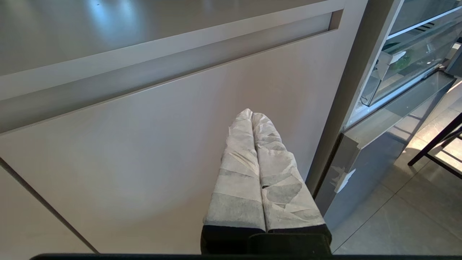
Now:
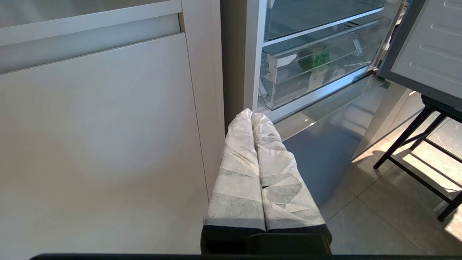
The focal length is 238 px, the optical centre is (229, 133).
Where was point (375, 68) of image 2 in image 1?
[441, 65]
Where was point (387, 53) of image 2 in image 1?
[459, 50]
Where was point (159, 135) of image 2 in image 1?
[286, 130]
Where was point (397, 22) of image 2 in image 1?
out of view
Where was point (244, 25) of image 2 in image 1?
[380, 22]
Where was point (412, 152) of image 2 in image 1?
[444, 149]
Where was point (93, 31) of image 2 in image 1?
[280, 27]
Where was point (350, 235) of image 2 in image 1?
[395, 231]
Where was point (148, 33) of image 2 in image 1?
[313, 30]
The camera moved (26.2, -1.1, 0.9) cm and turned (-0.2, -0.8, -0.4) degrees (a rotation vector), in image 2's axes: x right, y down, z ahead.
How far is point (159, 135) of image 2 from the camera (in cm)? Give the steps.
Same point in image 1: (286, 130)
Lens distortion: small
With the camera's turn undone = (286, 130) rotated by (0.2, 0.8, 0.4) degrees = (290, 130)
Parallax in x = 290 − 159 = 131 px
Pixels from centre = 290 − 229 = 61 px
Depth = (focal length × move right − pixels from centre × move ahead) ÷ parallax = (238 × 26.2 − 61 × 0.9) ÷ 131 = (6235.6 − 54.9) ÷ 131 = 6180.7 ÷ 131 = 47.2 cm
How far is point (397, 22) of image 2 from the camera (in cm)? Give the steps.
Same point in image 1: out of view, so can't triangulate
Depth ≈ 70.1 cm
